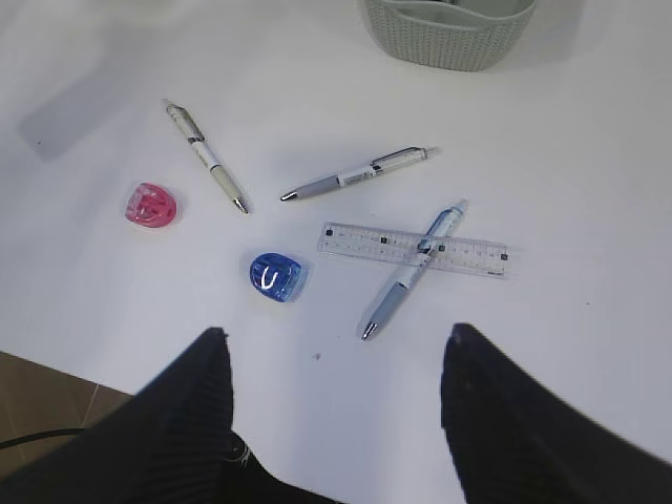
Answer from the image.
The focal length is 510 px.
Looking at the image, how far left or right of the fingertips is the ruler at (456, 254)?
I'd say 10.9 centimetres to the right.
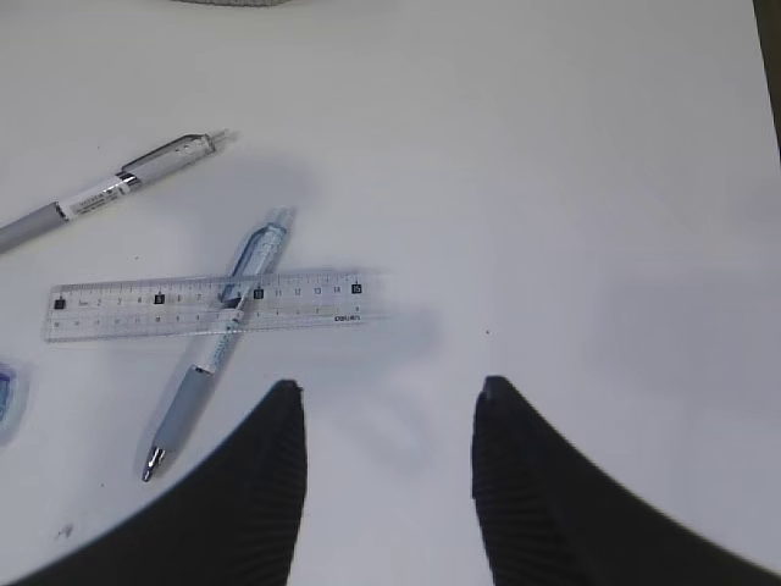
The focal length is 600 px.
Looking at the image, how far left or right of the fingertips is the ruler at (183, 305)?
I'd say 10.0 centimetres to the left.
